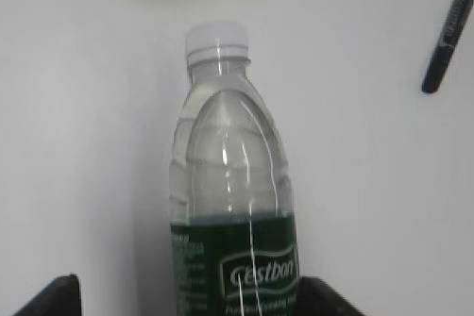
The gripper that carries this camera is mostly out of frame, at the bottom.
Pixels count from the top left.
Q: lateral/vertical alignment correction for the pen at column 448, row 37
A: right: 5.9 in, then up: 2.2 in
Q: In the direction the gripper is pointing, how far off is the pen at column 448, row 37?
A: approximately 7.0 in
